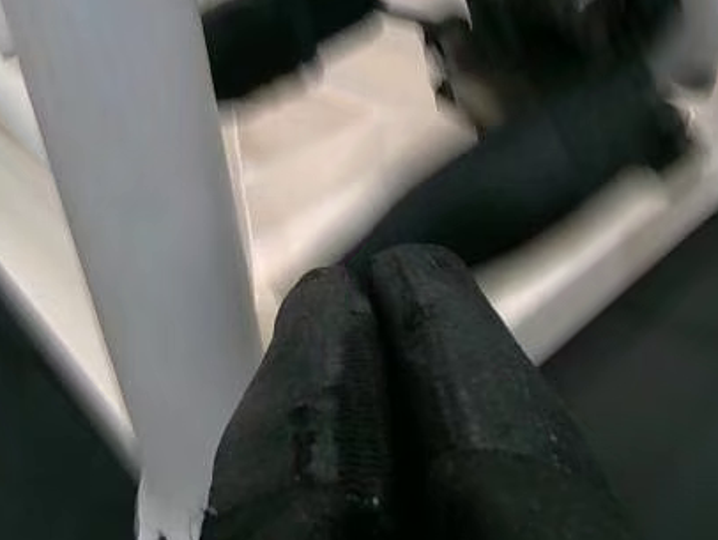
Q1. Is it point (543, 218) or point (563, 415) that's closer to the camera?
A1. The closer one is point (563, 415).

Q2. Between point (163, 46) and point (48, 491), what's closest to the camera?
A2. Should be point (163, 46).

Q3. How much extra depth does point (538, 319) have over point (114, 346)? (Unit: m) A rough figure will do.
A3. Estimated 0.16 metres.

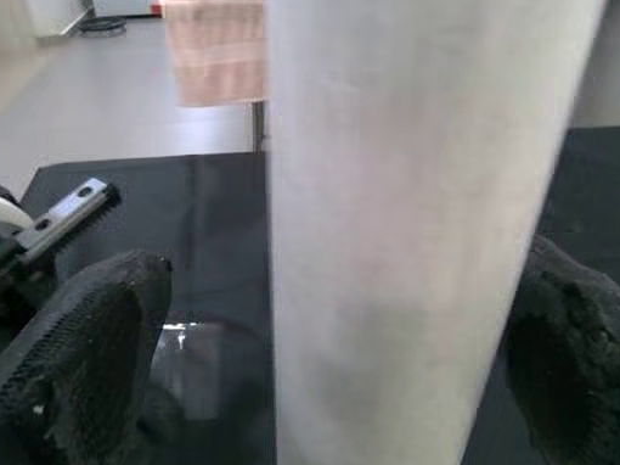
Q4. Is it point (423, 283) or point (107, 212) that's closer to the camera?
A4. The closer one is point (423, 283).

